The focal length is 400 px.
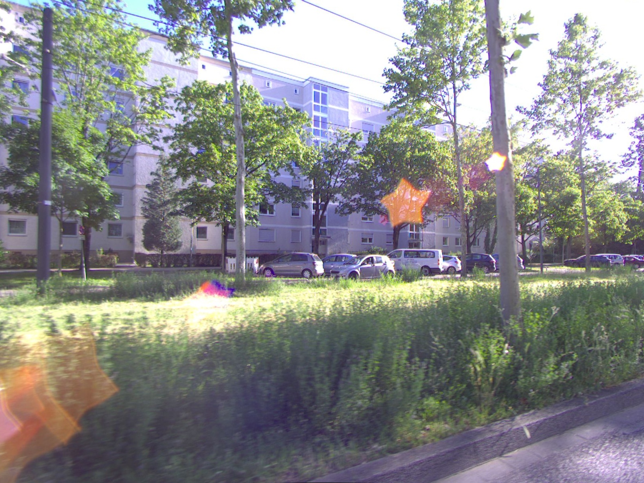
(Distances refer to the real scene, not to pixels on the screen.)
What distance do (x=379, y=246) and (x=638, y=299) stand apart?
4372 centimetres

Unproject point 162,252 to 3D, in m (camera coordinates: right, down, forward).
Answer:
(-12.84, 0.81, 31.96)

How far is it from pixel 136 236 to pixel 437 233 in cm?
4072

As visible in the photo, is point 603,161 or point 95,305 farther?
point 603,161

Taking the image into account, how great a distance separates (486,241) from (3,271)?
173ft

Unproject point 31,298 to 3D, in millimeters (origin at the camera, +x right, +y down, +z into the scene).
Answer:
(-7109, 1344, 9790)

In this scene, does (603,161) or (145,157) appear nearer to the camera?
(145,157)

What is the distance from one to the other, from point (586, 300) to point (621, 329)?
861 millimetres

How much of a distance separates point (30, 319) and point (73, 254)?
82.4ft

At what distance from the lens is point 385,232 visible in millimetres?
53330

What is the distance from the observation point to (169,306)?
9.15m

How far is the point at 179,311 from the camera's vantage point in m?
8.09

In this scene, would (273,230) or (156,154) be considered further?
(273,230)

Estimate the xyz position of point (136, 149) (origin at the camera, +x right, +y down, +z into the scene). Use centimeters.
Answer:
(-1654, -790, 3558)

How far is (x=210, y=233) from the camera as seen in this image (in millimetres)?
40794

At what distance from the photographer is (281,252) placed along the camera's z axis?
37140 millimetres

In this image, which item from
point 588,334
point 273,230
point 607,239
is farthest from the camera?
point 607,239

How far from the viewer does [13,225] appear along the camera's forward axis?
32.6m

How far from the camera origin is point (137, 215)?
35.6 m

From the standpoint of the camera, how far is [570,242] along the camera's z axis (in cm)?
6354

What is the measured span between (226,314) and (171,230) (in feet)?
90.7

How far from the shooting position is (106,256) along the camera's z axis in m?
30.2

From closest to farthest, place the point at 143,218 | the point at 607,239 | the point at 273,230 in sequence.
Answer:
the point at 143,218, the point at 273,230, the point at 607,239
